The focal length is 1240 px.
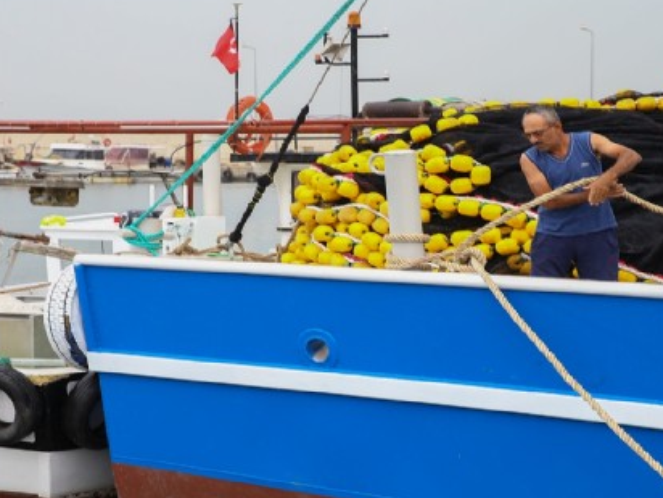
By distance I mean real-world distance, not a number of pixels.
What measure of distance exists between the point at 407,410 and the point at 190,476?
1.33 metres

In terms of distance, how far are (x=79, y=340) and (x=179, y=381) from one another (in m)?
0.88

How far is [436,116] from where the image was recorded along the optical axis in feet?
23.9

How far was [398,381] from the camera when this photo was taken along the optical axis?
5558 mm

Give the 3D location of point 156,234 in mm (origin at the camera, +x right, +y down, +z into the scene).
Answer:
(-1346, -112, 9567)

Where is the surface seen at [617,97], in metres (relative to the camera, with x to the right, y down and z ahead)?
(1.63, -0.86, 7.06)

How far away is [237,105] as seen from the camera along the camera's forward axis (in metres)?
10.2

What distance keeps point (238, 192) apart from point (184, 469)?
49.1 meters

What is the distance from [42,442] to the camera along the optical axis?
741 cm

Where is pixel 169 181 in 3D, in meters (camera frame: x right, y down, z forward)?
(-1.67, -0.70, 12.81)

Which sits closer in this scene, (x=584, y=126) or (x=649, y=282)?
(x=649, y=282)

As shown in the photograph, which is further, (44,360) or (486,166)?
(44,360)

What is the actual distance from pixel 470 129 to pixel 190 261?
1.66 m

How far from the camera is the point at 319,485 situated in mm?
5946

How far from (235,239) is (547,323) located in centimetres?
236

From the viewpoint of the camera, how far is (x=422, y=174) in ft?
20.3

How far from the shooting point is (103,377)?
6428 millimetres

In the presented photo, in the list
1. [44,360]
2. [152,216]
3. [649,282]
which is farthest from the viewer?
[152,216]

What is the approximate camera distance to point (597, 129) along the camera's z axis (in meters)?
6.31

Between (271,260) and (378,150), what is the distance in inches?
40.2

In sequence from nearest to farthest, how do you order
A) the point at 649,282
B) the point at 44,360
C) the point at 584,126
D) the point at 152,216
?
the point at 649,282 < the point at 584,126 < the point at 44,360 < the point at 152,216

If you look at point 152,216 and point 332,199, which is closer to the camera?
point 332,199

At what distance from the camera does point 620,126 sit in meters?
6.35
